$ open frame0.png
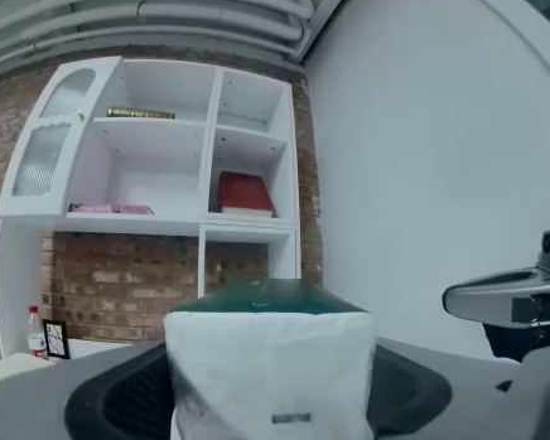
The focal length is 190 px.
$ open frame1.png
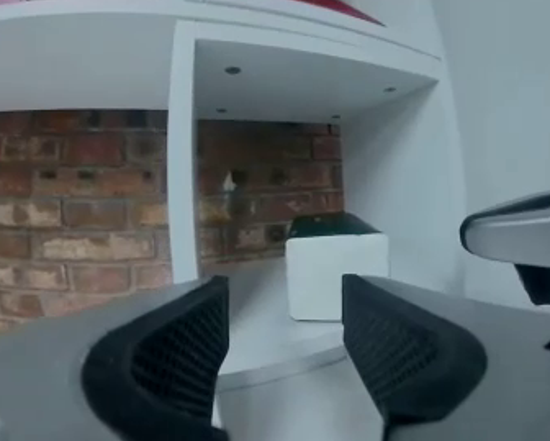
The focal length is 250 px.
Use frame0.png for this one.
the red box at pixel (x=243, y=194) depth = 66.9 centimeters.
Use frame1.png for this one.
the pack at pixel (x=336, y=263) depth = 20.1 centimeters.
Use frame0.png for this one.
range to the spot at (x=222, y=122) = 87.6 centimeters.
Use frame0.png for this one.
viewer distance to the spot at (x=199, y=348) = 5.8 centimeters.
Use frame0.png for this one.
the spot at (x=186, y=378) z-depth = 5.6 centimeters.
